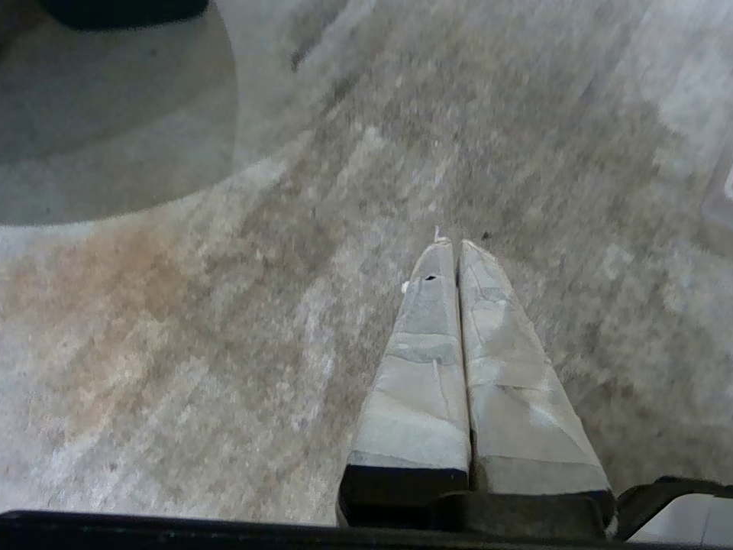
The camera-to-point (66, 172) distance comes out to 75.9 cm.
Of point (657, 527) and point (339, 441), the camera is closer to point (657, 527).
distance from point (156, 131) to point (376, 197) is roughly 35.0 cm
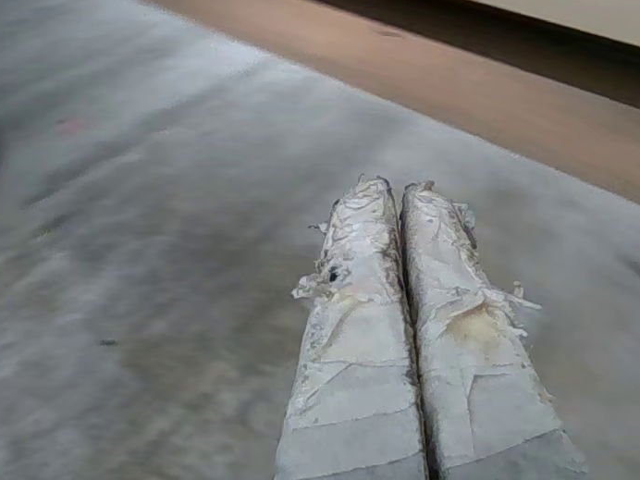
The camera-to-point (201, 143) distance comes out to 127.3 cm.
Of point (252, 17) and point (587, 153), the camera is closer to point (587, 153).
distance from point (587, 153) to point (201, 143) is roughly 79.1 cm
